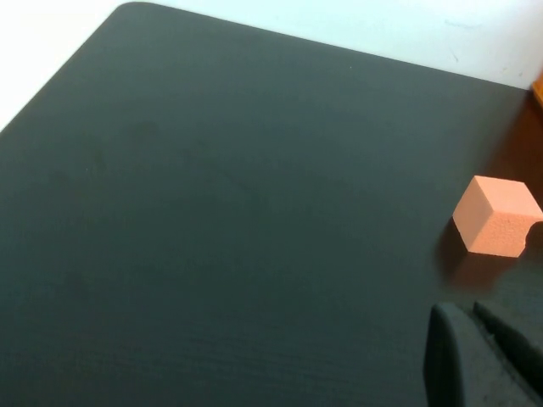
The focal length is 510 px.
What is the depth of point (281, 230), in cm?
31.8
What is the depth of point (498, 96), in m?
0.545
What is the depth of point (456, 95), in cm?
52.6
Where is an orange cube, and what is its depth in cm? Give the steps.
Location: (496, 215)
Endpoints: (454, 210), (534, 223)
Size in pixels = √((534 − 454)² + (223 − 210)²) = 81 px
True size ≈ 5.2 cm
Depth = focal length × true size / size in pixels = 510 × 5.2 / 81 = 32.7 cm
